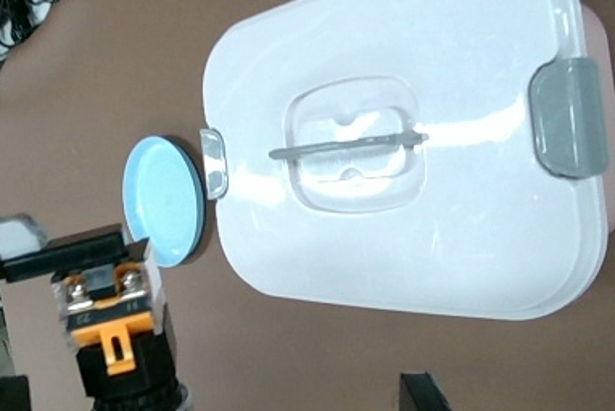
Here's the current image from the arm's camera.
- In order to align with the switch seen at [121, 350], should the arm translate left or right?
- left
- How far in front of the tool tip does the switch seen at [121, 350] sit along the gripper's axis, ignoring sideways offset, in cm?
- about 6.5 cm
